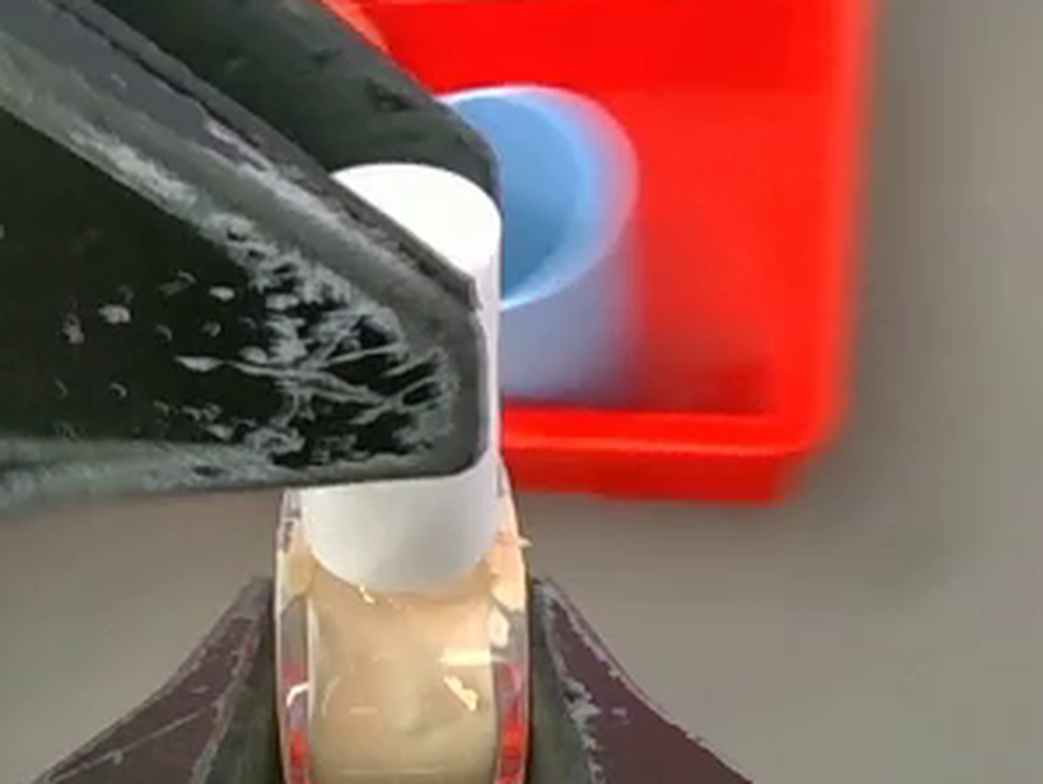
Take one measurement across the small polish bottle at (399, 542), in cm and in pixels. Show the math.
Actual span: about 2.0 cm
Opposite edges: (281, 542), (519, 542)
Span in pixels = 519 - 281 = 238 px
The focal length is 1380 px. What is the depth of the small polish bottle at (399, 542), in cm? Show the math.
Depth = focal length * actual span / span in pixels = 1380 * 2.0 / 238 = 11.6 cm
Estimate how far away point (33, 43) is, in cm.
7.5
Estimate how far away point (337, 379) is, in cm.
8.9
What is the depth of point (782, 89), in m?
0.58
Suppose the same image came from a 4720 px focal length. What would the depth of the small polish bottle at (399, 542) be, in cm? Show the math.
Depth = focal length * actual span / span in pixels = 4720 * 2.0 / 238 = 39.7 cm
